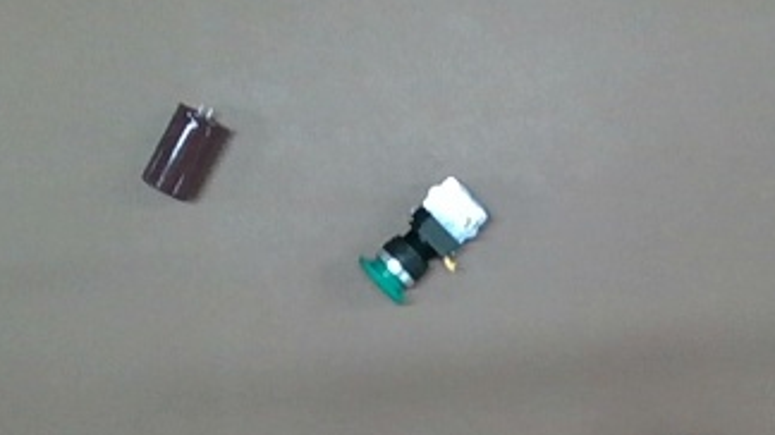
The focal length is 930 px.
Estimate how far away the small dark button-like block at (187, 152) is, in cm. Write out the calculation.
Actual size ≈ 5.5 cm
Edges: (166, 191), (211, 110)
Size in the image = √((211 - 166)² + (191 - 110)²) = 93 px
Distance from the camera = focal length × actual size / size in the image = 930 × 5.5 / 93 = 55.0 cm
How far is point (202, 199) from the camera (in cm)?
56.7
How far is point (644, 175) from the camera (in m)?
0.57
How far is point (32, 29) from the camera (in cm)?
55.3
